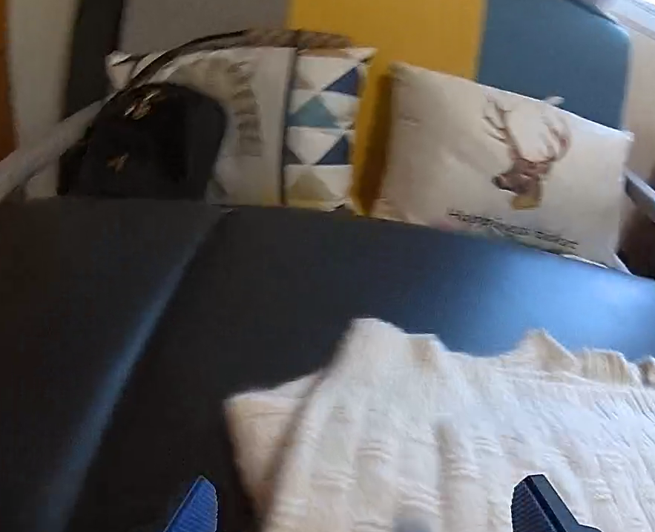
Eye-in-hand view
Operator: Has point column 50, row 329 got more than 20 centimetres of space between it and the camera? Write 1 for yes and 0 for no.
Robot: 1
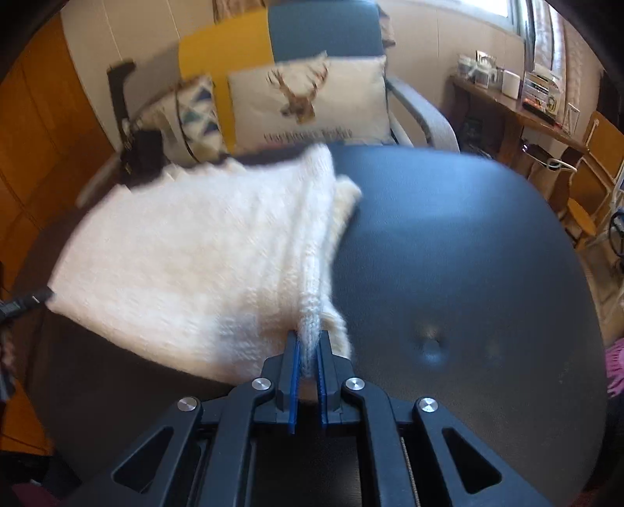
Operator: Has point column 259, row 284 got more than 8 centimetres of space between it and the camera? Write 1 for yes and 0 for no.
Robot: 1
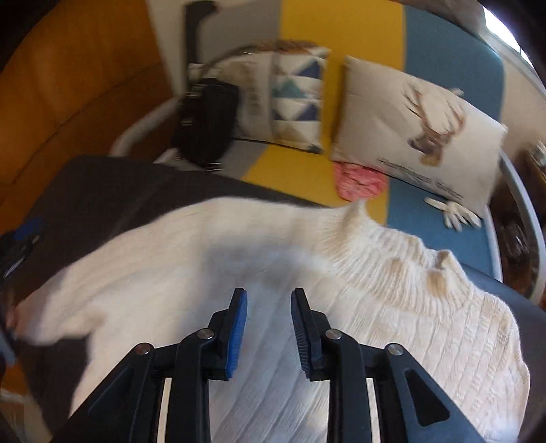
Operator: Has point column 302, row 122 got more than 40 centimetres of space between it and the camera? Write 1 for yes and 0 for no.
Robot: 1
